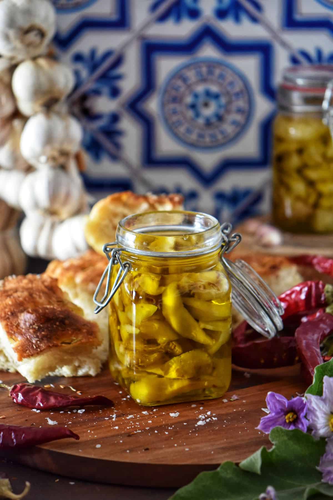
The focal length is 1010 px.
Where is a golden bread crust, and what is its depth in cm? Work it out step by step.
Pixel: (121, 210)
Edge pixels: (85, 231), (181, 195)
Apparent size = √((181 − 85)² + (231 − 195)²) = 103 px
Physical size ≈ 7.9 cm
Distance = focal length × physical size ÷ apparent size = 1010 × 7.9 ÷ 103 = 77.5 cm
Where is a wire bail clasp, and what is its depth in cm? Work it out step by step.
Pixel: (108, 274)
Edge pixels: (97, 313), (116, 242)
Apparent size = √((116 − 97)² + (313 − 242)²) = 73 px
Physical size ≈ 4.6 cm
Distance = focal length × physical size ÷ apparent size = 1010 × 4.6 ÷ 73 = 63.6 cm
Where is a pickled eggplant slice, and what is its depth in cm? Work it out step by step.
Pixel: (162, 388)
Edge pixels: (130, 392), (206, 383)
Apparent size = √((206 − 130)² + (392 − 383)²) = 77 px
Physical size ≈ 4.8 cm
Distance = focal length × physical size ÷ apparent size = 1010 × 4.8 ÷ 77 = 63.0 cm
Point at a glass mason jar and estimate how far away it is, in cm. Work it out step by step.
Pixel: (176, 306)
Edge pixels: (174, 402), (178, 211)
Apparent size = √((178 − 174)² + (402 − 211)²) = 191 px
Physical size ≈ 11.8 cm
Distance = focal length × physical size ÷ apparent size = 1010 × 11.8 ÷ 191 = 62.4 cm
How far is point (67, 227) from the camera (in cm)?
82.2
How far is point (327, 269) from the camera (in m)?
0.784
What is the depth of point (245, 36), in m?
0.933
